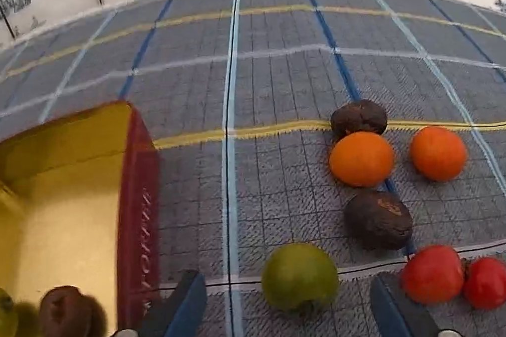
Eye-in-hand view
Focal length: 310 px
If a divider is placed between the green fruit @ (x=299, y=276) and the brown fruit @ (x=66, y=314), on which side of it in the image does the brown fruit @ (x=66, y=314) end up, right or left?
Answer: Left
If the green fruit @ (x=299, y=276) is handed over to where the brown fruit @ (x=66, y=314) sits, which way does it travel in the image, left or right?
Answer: Left
